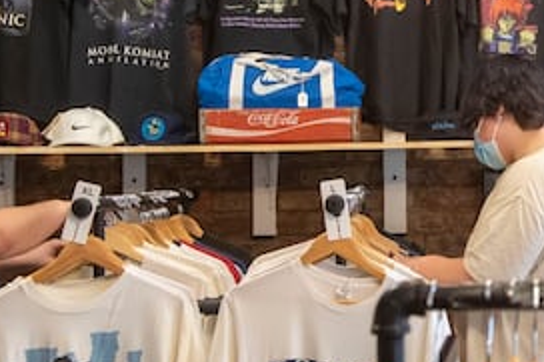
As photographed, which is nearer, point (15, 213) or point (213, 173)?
point (15, 213)

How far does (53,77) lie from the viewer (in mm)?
4032

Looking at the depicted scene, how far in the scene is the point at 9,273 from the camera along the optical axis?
3.40 m

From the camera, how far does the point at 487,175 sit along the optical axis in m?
3.97

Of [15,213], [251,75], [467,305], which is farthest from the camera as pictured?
[251,75]

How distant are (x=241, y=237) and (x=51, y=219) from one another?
1903 mm

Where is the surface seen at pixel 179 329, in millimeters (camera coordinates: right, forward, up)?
(-193, 2227, -311)

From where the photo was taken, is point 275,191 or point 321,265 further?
point 275,191

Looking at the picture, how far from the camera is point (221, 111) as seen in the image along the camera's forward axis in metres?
3.71

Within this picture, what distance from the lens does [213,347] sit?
2175mm

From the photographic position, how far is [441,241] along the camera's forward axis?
4.09 meters

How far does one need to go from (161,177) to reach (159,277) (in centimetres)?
188

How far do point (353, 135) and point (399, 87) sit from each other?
0.33 m

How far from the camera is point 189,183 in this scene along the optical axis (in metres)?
4.16

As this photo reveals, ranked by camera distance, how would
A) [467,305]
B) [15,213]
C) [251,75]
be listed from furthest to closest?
[251,75] → [15,213] → [467,305]

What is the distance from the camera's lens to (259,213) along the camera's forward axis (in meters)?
4.02

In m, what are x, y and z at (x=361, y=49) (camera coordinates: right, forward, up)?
(0.34, 3.91, 0.50)

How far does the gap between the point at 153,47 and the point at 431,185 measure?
3.96 feet

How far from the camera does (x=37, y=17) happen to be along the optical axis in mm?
4030

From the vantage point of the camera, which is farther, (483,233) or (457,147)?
(457,147)

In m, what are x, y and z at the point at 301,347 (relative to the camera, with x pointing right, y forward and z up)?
(0.06, 2.17, -0.35)

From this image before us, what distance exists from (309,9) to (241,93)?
49cm

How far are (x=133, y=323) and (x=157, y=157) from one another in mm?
1975
